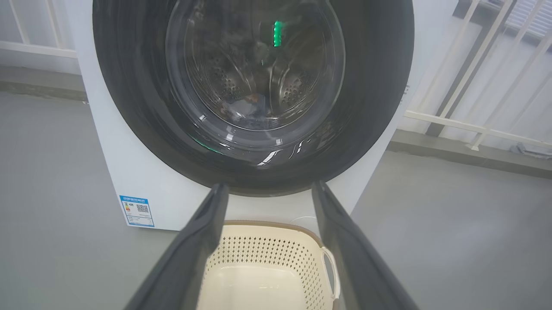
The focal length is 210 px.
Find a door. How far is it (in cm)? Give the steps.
Location: (129, 108)
Edge pixels: (112, 98), (399, 98)
Size in pixels = 399 − 112 = 287 px
Actual size ≈ 44.8 cm
Depth = focal length × actual size ÷ size in pixels = 210 × 44.8 ÷ 287 = 32.8 cm
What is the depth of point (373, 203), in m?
0.824
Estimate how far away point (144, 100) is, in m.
0.336
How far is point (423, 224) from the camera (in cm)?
76.5
